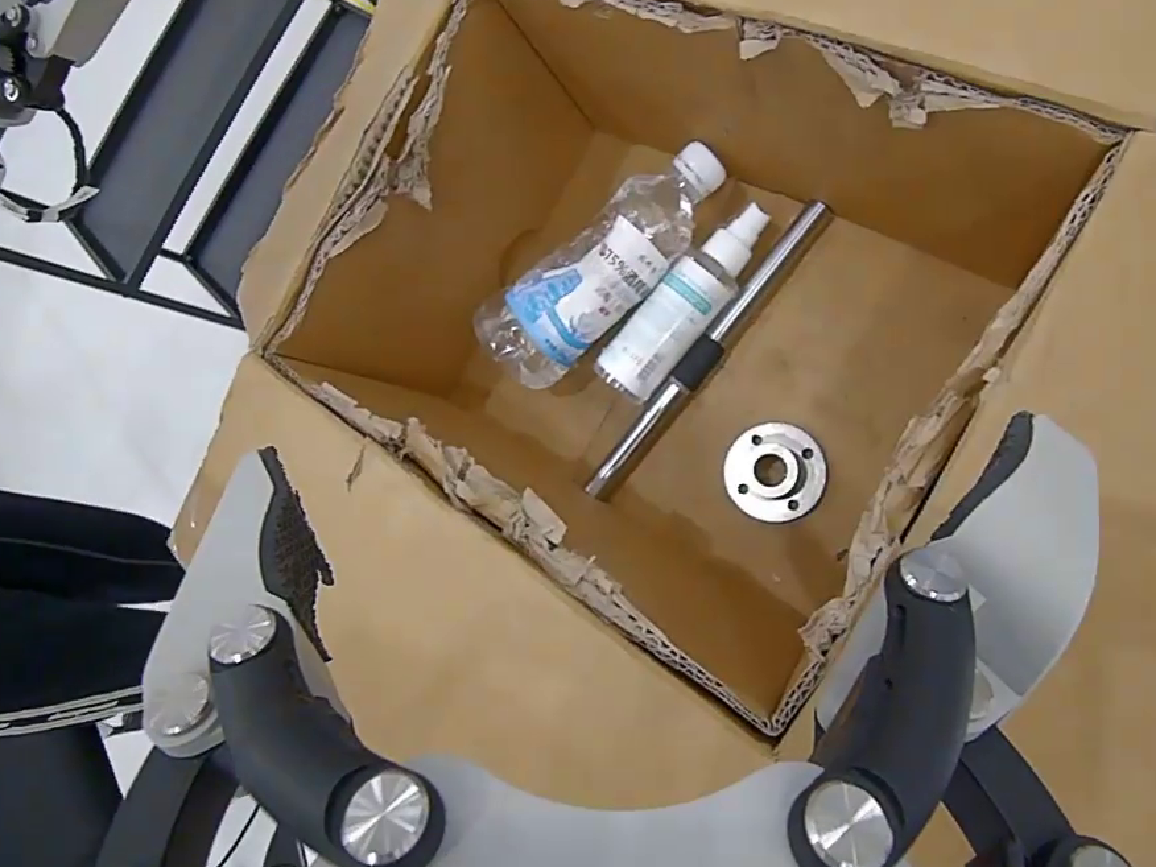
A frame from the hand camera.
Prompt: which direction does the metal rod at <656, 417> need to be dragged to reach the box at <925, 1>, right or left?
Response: right

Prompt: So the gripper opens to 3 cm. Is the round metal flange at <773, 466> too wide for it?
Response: yes

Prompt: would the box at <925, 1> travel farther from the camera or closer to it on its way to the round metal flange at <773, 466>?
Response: farther

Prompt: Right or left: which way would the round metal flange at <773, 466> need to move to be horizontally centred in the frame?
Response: left

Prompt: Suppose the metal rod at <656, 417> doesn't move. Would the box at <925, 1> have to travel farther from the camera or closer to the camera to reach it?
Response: farther

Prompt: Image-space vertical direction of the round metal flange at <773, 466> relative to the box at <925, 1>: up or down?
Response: down

